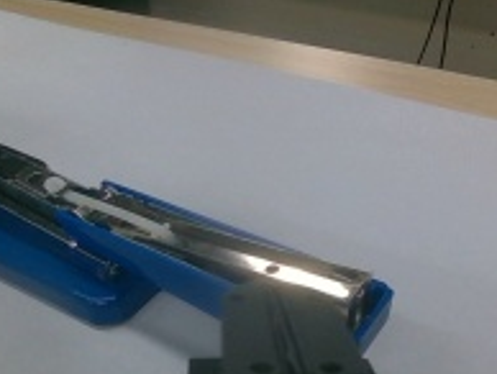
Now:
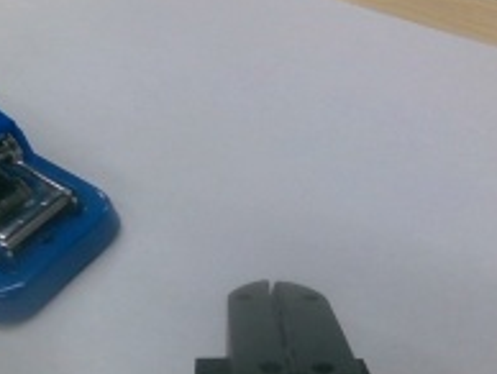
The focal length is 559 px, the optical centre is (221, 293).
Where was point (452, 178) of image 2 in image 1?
[472, 222]
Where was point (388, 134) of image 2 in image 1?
[417, 190]
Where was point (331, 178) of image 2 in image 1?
[368, 223]
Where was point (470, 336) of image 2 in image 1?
[485, 339]
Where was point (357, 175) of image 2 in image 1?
[390, 221]
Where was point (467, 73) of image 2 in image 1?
[488, 142]
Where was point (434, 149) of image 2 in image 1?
[457, 201]
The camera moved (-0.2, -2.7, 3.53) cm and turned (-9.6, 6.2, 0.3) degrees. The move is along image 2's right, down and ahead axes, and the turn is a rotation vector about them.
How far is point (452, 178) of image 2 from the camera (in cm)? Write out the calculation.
In image 1: (472, 222)
Lens distortion: small
Without the rotation = (472, 222) rotated by (9.6, -6.2, -0.3) degrees = (409, 128)
Shift in y = 128 − 178 = -50 px
Pixels from centre = 128 − 293 = -165 px
Depth = (focal length × move down − pixels from centre × move ahead) ÷ shift = (559 × (-2.7) − (-165) × 3.53) ÷ (-50) = (-1509.3 − (-582.45)) ÷ (-50) = -926.85 ÷ (-50) = 18.5 cm
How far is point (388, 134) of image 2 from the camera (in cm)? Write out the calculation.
In image 1: (417, 190)
Lens distortion: small
Without the rotation = (417, 190) rotated by (9.6, -6.2, -0.3) degrees = (358, 93)
Shift in y = 93 − 134 = -41 px
Pixels from centre = 93 − 293 = -200 px
Depth = (focal length × move down − pixels from centre × move ahead) ÷ shift = (559 × (-2.7) − (-200) × 3.53) ÷ (-41) = (-1509.3 − (-706)) ÷ (-41) = -803.3 ÷ (-41) = 19.6 cm
